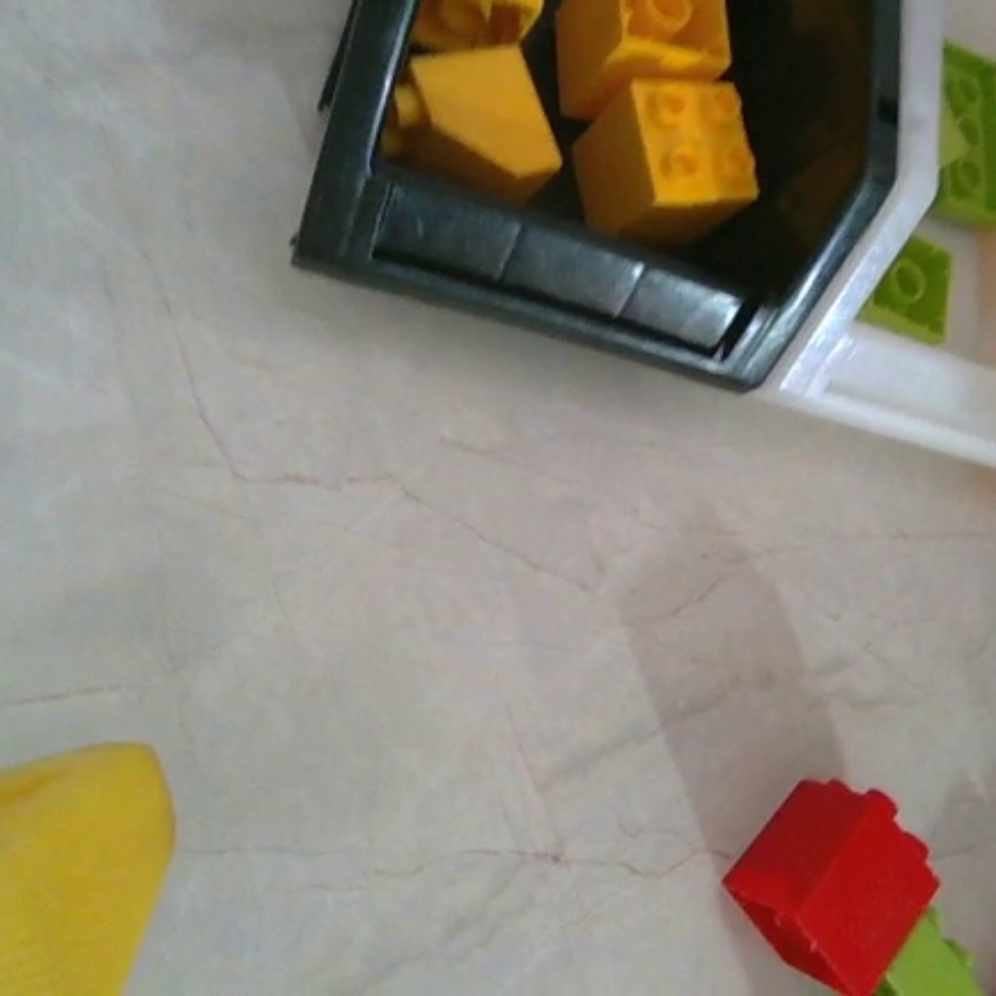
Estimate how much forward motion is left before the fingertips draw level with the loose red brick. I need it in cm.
8.4 centimetres

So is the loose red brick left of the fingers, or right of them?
Right

